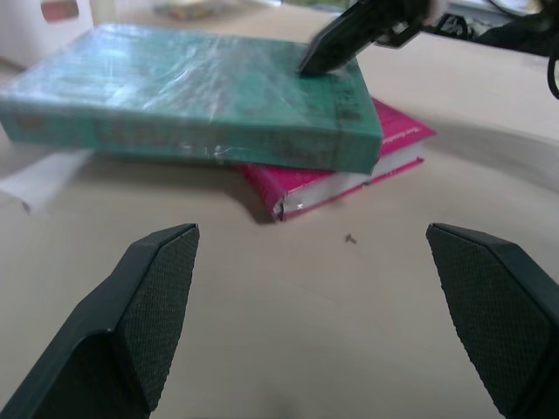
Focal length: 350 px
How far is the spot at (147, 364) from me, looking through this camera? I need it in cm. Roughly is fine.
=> 7 centimetres.
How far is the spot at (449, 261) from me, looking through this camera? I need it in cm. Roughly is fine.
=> 9 centimetres.
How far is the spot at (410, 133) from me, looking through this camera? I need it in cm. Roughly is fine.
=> 27 centimetres.
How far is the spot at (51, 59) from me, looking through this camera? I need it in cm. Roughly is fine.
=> 25 centimetres.
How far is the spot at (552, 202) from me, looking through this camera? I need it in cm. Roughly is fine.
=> 27 centimetres.
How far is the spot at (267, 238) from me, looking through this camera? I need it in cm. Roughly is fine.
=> 21 centimetres.
